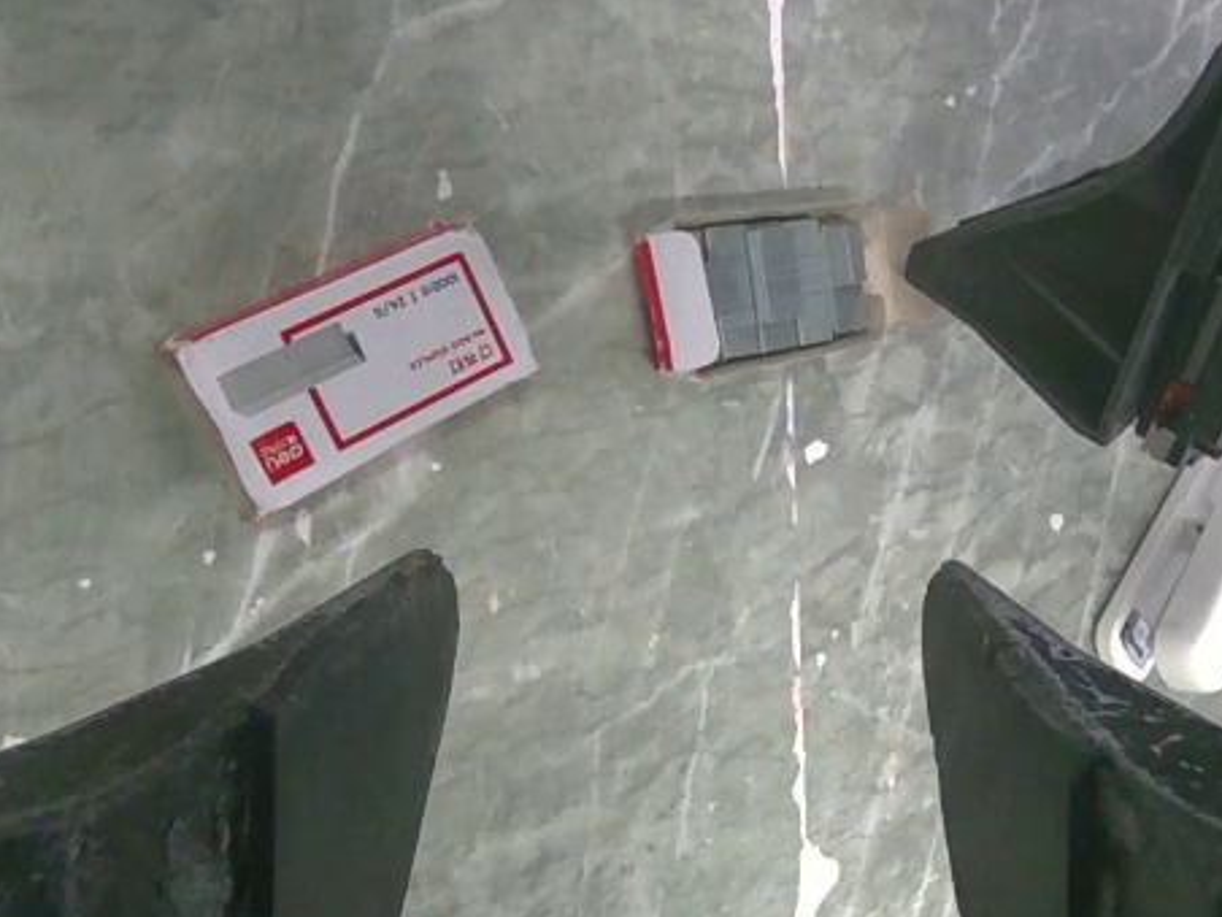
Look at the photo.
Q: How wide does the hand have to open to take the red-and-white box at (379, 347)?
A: ~37 millimeters
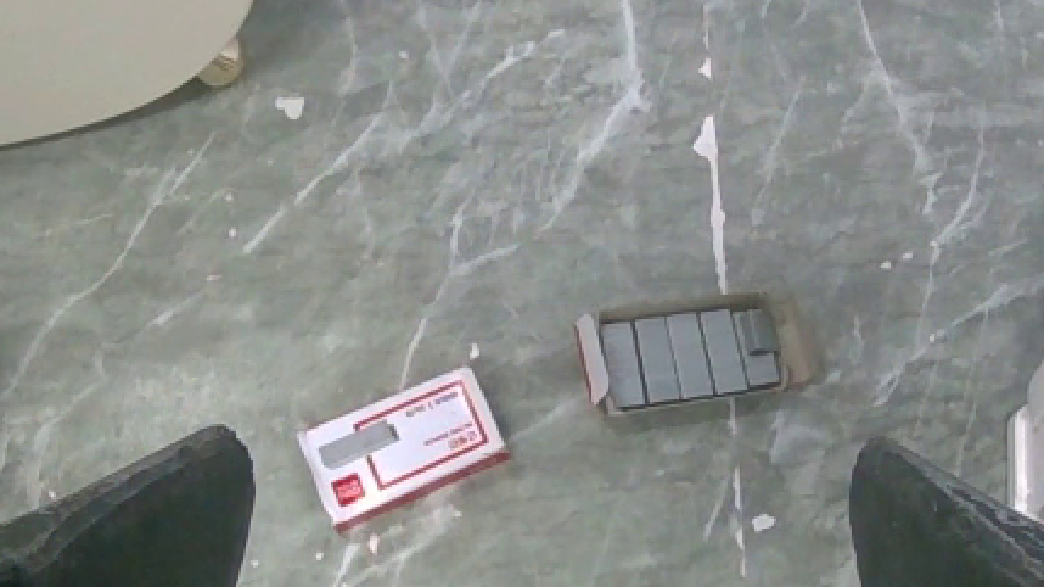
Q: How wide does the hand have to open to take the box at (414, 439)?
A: ~38 millimeters
